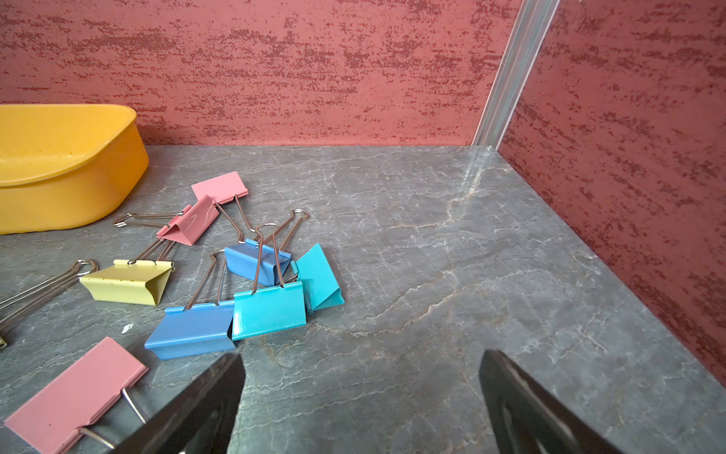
[request] What's the straight distance from the surface at x=477, y=266 over to the teal clip at x=269, y=314?
[reply] approx. 8.0 inches
[request] What's the range from the camera to the blue clip at x=192, y=333?
[reply] approx. 7.0 inches
[request] Is it the teal clip at x=269, y=314 or the surface at x=477, y=266 that's farther from the camera?
[reply] the surface at x=477, y=266
